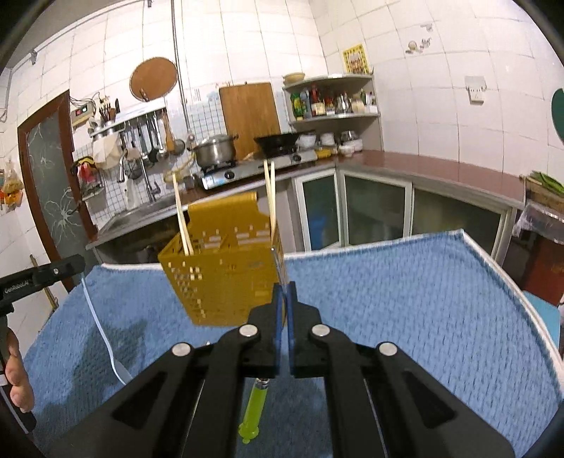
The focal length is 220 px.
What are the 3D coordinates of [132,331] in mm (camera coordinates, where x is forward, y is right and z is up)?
(281, -263, -175)

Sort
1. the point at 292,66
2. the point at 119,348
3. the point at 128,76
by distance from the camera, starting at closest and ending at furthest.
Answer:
the point at 119,348 < the point at 128,76 < the point at 292,66

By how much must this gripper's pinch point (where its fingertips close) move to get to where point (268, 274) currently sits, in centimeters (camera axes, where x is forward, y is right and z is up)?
(11.3, -1.7, -1.2)

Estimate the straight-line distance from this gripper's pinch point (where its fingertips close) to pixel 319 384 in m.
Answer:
0.15

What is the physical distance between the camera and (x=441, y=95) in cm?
88.6

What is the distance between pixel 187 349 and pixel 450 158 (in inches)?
62.24

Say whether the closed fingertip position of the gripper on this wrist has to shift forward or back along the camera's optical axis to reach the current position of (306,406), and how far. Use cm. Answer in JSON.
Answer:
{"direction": "forward", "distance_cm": 4.1}

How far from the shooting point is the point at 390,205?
41.43 inches

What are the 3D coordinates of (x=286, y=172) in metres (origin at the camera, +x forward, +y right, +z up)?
(1.192, 0.020, 0.334)

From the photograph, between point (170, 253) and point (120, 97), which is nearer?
point (170, 253)

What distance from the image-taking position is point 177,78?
112.9 centimetres

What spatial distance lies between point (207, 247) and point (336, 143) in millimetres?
1671

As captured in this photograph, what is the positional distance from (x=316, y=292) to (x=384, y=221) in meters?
0.98

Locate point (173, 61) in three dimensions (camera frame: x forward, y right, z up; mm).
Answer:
(1055, -789, 1234)

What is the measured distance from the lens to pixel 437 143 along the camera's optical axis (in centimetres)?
108.3

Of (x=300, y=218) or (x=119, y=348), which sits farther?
(x=300, y=218)

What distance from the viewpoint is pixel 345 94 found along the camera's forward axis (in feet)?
4.53

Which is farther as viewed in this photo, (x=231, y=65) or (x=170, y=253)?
(x=231, y=65)

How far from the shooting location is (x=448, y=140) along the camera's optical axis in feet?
3.28

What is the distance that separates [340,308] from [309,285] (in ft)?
0.24

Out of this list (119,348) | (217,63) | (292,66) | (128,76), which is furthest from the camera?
(292,66)

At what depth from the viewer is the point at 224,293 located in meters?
0.26

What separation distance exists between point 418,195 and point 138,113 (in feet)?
5.66

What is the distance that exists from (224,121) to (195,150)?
1.506ft

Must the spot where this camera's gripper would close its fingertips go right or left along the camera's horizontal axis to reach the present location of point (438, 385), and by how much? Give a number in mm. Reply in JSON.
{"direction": "right", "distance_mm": 49}

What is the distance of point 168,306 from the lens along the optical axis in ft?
1.12

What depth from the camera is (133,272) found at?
0.46 metres
